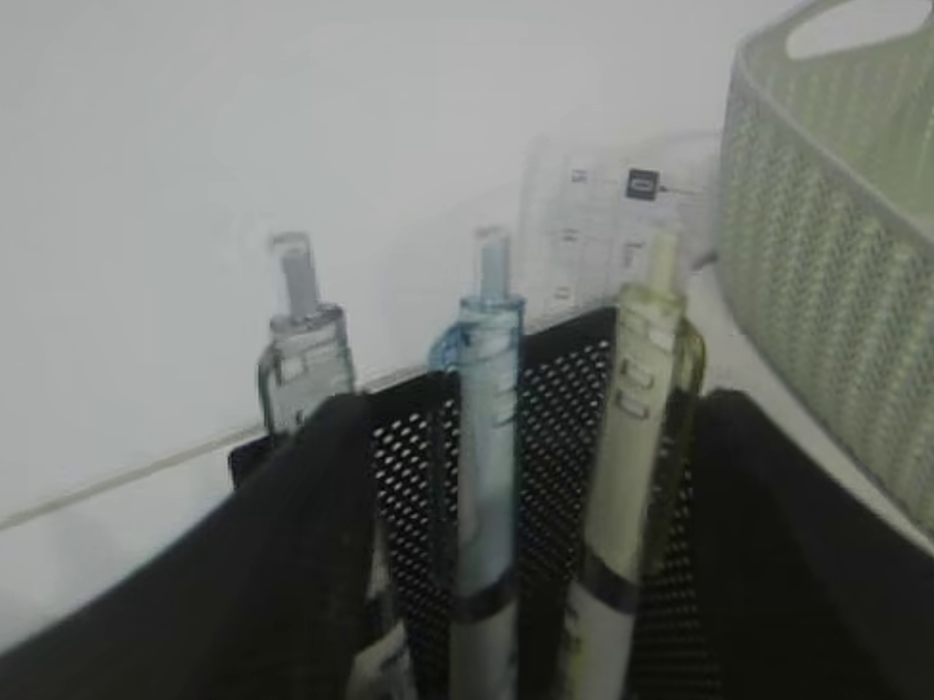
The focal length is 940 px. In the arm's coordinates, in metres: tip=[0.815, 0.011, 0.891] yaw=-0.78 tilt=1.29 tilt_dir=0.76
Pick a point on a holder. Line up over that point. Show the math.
Holder: at (565, 394)
Going straight down, the gripper lands at: (495, 679)
Gap right in the image ≈ 0.009 m
Gap up in the image ≈ 0.037 m
Image right, in the arm's axes = (cos(yaw), sin(yaw)) = (cos(-0.78), sin(-0.78)) = (0.711, -0.703)
Image up, in the arm's axes = (-sin(yaw), cos(yaw)) = (0.703, 0.711)
Move = gap right · image right + gap up · image up = 0.009 · (0.711, -0.703) + 0.037 · (0.703, 0.711) = (0.032, 0.020) m
New position = tip + move = (0.815, 0.011) + (0.032, 0.020) = (0.847, 0.031) m
Distance to move = √(0.032² + 0.020²) = 0.038 m
Lined up to begin with (within 0.02 m)? 0.038 ≥ 0.02, so no
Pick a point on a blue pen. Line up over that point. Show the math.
Blue pen: at (487, 414)
Going straight down, the gripper lands at: (495, 679)
Gap right in the image ≈ -0.005 m
Gap up in the image ≈ 0.025 m
Image right, in the arm's axes = (cos(yaw), sin(yaw)) = (cos(-0.78), sin(-0.78)) = (0.711, -0.703)
Image up, in the arm's axes = (-sin(yaw), cos(yaw)) = (0.703, 0.711)
Move = gap right · image right + gap up · image up = -0.005 · (0.711, -0.703) + 0.025 · (0.703, 0.711) = (0.014, 0.021) m
New position = tip + move = (0.815, 0.011) + (0.014, 0.021) = (0.829, 0.032) m
Distance to move = √(0.014² + 0.021²) = 0.025 m
Lined up to begin with (within 0.02 m)? 0.025 ≥ 0.02, so no
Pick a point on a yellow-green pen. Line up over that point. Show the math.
Yellow-green pen: at (647, 379)
Going straight down, the gripper lands at: (495, 679)
Gap right in the image ≈ 0.019 m
Gap up in the image ≈ 0.025 m
Image right, in the arm's axes = (cos(yaw), sin(yaw)) = (cos(-0.78), sin(-0.78)) = (0.711, -0.703)
Image up, in the arm's axes = (-sin(yaw), cos(yaw)) = (0.703, 0.711)
Move = gap right · image right + gap up · image up = 0.019 · (0.711, -0.703) + 0.025 · (0.703, 0.711) = (0.031, 0.004) m
New position = tip + move = (0.815, 0.011) + (0.031, 0.004) = (0.846, 0.015) m
Distance to move = √(0.031² + 0.004²) = 0.031 m
Lined up to begin with (within 0.02 m)? 0.031 ≥ 0.02, so no
